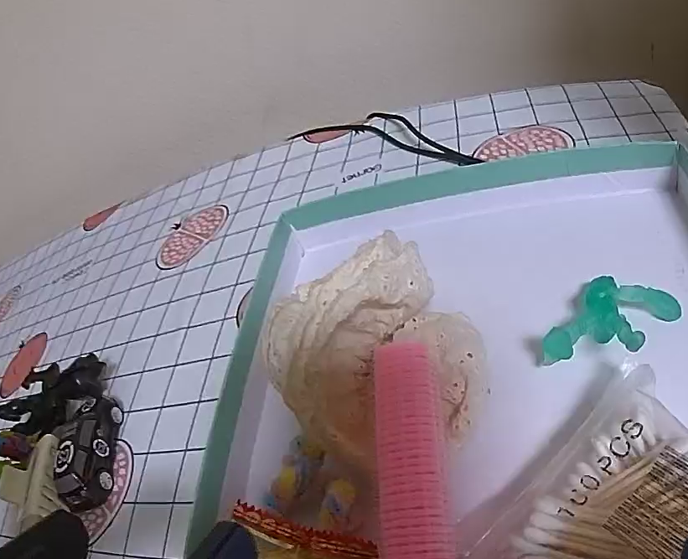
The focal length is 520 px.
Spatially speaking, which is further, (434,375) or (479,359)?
(479,359)

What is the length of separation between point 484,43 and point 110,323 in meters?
0.395

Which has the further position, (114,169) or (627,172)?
(114,169)

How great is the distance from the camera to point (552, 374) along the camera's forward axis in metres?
0.193

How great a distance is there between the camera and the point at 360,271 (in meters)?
0.209

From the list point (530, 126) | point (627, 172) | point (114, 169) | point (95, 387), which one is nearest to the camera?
point (627, 172)

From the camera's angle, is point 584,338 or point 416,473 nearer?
point 416,473

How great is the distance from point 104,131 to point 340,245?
0.421m

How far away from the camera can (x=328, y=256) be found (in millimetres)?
303

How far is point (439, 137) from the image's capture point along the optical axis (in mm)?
370

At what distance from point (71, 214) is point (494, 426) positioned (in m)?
0.662

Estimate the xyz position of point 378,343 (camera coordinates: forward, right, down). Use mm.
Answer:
(198, 13, 25)

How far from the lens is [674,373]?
0.559 ft

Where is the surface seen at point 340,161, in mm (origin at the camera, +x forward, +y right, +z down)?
(397, -5, -92)

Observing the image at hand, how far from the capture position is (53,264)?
52.5cm

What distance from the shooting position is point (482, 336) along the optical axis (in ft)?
0.723

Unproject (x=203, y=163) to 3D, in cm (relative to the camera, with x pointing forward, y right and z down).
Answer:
(57.8, -16.7, -13.7)

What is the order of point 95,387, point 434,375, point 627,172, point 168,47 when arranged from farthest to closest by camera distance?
point 168,47, point 95,387, point 627,172, point 434,375

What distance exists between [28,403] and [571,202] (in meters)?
0.372

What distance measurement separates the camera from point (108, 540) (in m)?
0.229

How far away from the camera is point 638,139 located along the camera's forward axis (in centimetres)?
29.4

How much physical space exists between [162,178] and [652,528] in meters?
0.609

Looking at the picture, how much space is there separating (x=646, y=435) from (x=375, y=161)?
0.290 metres
